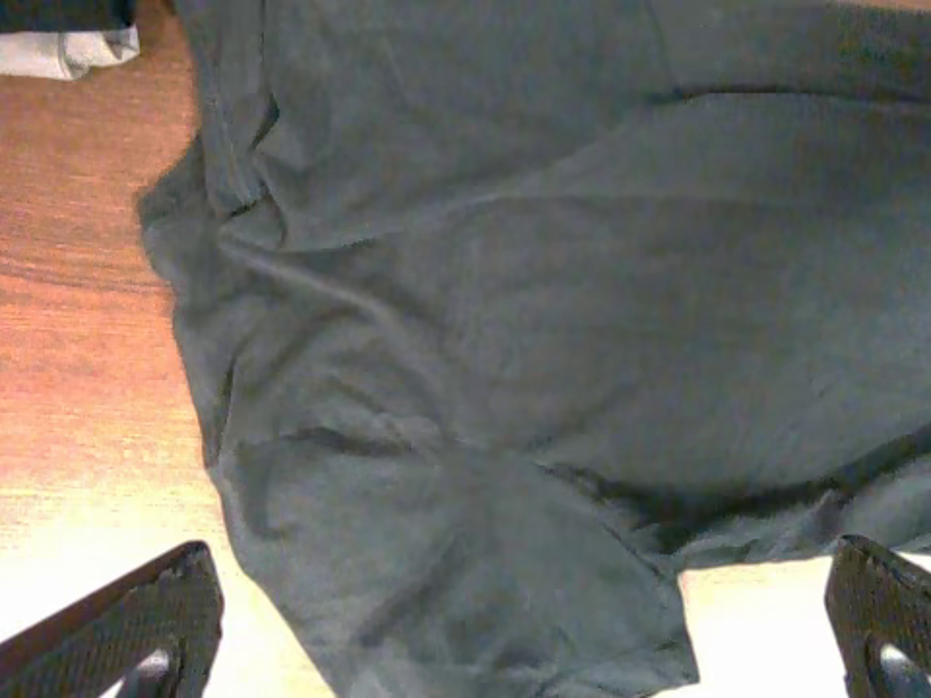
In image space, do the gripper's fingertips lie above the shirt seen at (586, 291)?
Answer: No.
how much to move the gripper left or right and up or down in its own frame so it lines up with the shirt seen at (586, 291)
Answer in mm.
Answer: Move the gripper 31 millimeters to the right and 53 millimeters down.
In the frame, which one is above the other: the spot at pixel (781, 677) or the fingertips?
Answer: The fingertips appear above the spot at pixel (781, 677) in the frame.
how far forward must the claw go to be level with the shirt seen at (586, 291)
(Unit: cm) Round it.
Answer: About 26 centimeters.
